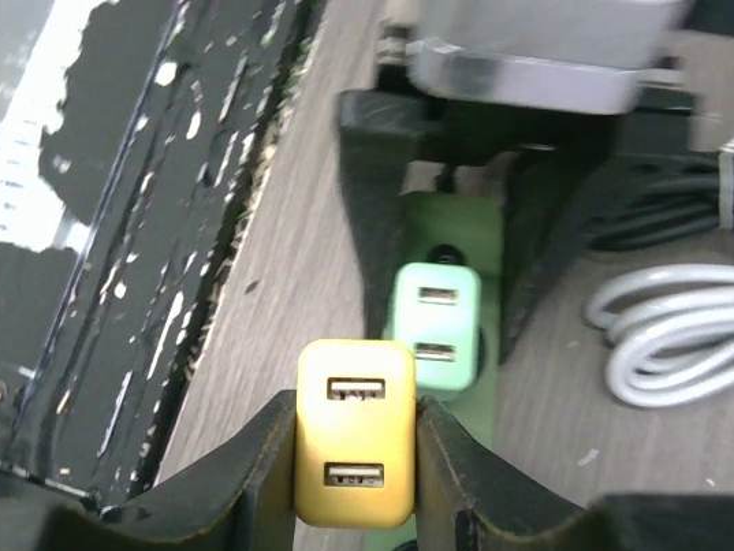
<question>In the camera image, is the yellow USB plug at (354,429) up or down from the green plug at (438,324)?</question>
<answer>down</answer>
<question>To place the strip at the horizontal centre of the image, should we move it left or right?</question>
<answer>left</answer>
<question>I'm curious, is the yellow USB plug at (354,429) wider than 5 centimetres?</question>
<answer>No</answer>
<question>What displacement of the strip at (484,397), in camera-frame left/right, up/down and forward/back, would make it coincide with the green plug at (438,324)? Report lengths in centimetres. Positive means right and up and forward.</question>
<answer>(-2.4, 2.8, -4.8)</answer>
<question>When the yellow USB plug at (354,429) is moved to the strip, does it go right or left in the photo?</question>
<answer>right</answer>
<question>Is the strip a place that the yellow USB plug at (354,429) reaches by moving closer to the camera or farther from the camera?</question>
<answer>farther</answer>
